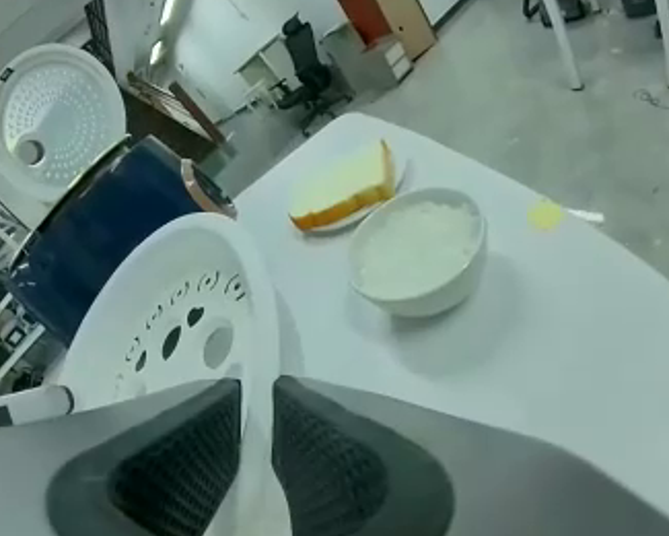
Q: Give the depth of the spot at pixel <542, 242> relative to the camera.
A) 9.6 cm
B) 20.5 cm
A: B) 20.5 cm
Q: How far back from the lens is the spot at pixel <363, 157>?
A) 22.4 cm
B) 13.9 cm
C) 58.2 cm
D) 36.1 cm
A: D) 36.1 cm
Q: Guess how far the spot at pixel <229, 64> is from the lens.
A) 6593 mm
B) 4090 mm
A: B) 4090 mm
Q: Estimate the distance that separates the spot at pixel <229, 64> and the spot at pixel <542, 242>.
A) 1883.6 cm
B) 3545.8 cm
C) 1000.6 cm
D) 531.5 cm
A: D) 531.5 cm
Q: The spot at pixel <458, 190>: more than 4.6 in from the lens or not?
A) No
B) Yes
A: B) Yes
